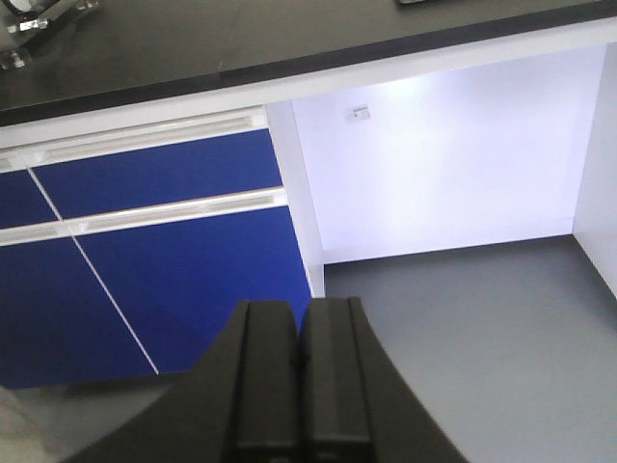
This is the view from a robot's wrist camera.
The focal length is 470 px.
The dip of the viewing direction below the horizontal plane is 41°.
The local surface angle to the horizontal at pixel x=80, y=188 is 88°.
